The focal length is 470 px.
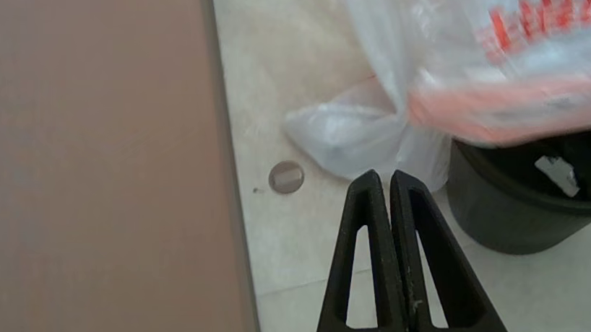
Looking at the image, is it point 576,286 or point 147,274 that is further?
point 576,286

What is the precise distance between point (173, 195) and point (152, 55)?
17.3 cm

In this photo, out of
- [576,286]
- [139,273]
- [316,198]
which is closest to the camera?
[139,273]

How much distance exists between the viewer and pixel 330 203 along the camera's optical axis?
749 millimetres

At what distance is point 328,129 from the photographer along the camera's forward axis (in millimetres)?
732

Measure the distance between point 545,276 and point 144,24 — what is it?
0.619 meters

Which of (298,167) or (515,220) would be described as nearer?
(515,220)

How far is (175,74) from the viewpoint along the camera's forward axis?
639mm

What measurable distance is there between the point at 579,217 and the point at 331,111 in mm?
419

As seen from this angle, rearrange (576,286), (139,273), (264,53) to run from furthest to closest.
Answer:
(264,53) → (576,286) → (139,273)

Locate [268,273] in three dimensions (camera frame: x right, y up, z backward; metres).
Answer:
(-0.041, -0.165, -0.710)

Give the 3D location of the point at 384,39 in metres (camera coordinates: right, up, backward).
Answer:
(0.105, 0.148, -0.559)

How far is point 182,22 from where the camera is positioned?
74.4 cm

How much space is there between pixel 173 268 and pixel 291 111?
44.0cm

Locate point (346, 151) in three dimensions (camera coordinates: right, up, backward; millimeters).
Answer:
(78, 20, -712)

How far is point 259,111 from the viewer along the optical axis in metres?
0.865

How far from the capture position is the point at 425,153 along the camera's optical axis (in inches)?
24.42

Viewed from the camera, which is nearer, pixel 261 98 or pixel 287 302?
pixel 287 302

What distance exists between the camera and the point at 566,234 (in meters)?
0.510

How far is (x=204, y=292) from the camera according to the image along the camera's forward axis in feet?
1.730

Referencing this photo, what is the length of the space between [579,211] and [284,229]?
44.5 centimetres

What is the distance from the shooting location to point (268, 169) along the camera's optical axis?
80.1cm

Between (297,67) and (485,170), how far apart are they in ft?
1.736
